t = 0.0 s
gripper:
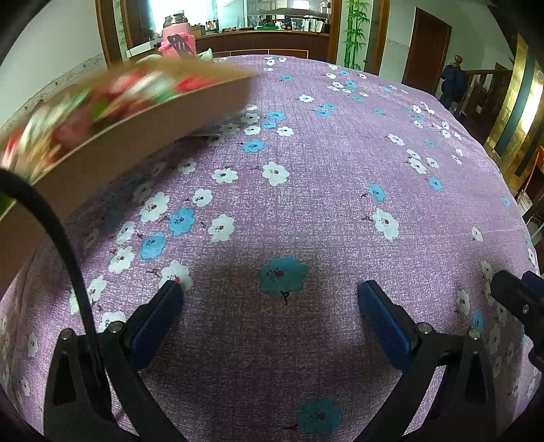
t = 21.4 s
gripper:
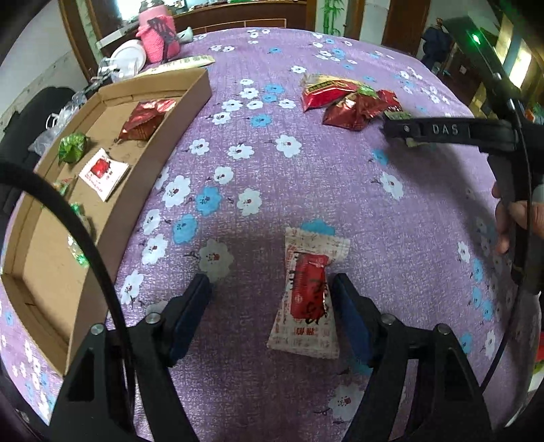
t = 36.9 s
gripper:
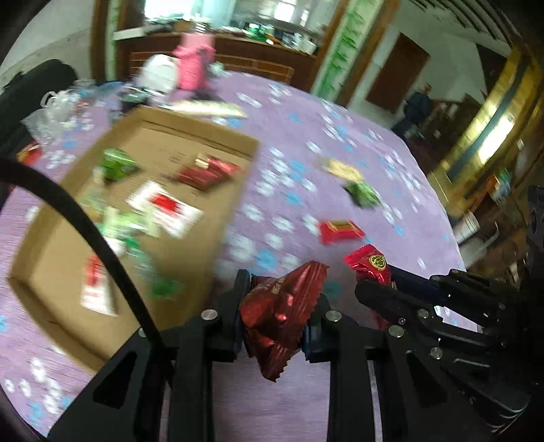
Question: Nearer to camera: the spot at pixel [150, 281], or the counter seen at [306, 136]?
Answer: the spot at pixel [150, 281]

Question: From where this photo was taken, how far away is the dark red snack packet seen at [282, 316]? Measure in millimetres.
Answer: 72 millimeters

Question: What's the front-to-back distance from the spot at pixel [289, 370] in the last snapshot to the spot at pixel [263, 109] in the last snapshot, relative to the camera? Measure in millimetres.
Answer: 245 millimeters

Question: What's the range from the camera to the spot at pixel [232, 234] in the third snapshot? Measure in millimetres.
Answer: 212 millimeters

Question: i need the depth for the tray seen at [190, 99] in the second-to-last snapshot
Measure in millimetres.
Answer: 160 millimeters

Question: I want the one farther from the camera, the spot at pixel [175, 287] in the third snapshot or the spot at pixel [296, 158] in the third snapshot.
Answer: the spot at pixel [296, 158] in the third snapshot

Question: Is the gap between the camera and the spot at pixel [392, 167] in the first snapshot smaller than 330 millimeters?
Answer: yep

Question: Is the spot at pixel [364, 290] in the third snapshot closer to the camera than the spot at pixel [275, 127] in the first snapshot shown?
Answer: yep

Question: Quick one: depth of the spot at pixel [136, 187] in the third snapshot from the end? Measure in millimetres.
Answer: 151 millimeters

